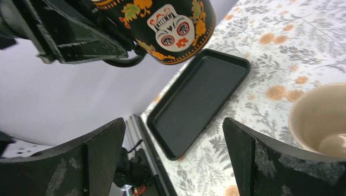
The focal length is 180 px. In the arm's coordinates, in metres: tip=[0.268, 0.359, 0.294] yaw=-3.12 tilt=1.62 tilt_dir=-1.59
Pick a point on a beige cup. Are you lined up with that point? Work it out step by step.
Beige cup: at (322, 118)
Spot straight below the gripper: (277, 194)
Offset right in the picture ≈ 0.110 m
Offset up in the picture ≈ 0.059 m
Picture right, in the arm's axes = (cos(yaw), sin(yaw)) = (cos(-3.12), sin(-3.12)) = (-1.000, -0.022)
Picture up, in the arm's axes = (-sin(yaw), cos(yaw)) = (0.022, -1.000)
Move = offset right × picture right + offset up × picture up = 0.110 × (-1.000, -0.022) + 0.059 × (0.022, -1.000) = (-0.109, -0.061) m
New position = tip + move = (0.268, 0.359) + (-0.109, -0.061) = (0.159, 0.298) m
Distance to move = √((-0.109)² + (-0.061)²) = 0.125 m
Lined up (within 0.02 m)? 0.125 ≥ 0.02, so no
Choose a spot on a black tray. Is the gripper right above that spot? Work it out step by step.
Black tray: at (200, 98)
Spot straight below the gripper: (277, 194)
Offset right in the picture ≈ -0.116 m
Offset up in the picture ≈ 0.291 m
Picture right, in the arm's axes = (cos(yaw), sin(yaw)) = (cos(-3.12), sin(-3.12)) = (-1.000, -0.022)
Picture up, in the arm's axes = (-sin(yaw), cos(yaw)) = (0.022, -1.000)
Move = offset right × picture right + offset up × picture up = -0.116 × (-1.000, -0.022) + 0.291 × (0.022, -1.000) = (0.122, -0.288) m
New position = tip + move = (0.268, 0.359) + (0.122, -0.288) = (0.390, 0.071) m
Distance to move = √(0.122² + (-0.288)²) = 0.313 m
Lined up (within 0.02 m)? 0.313 ≥ 0.02, so no
